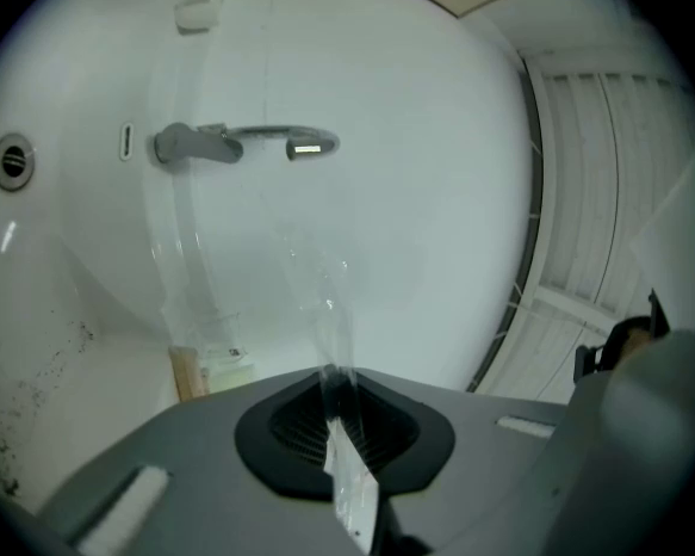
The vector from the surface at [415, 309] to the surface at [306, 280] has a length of 0.400 m.
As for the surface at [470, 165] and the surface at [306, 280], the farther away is the surface at [470, 165].
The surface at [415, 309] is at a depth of 0.596 m.
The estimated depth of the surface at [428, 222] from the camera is 0.507 m.
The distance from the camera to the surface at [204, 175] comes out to 0.231 m.
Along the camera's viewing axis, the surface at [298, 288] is 0.375 m out.
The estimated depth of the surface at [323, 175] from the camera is 0.331 m.
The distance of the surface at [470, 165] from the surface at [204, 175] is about 0.806 m.
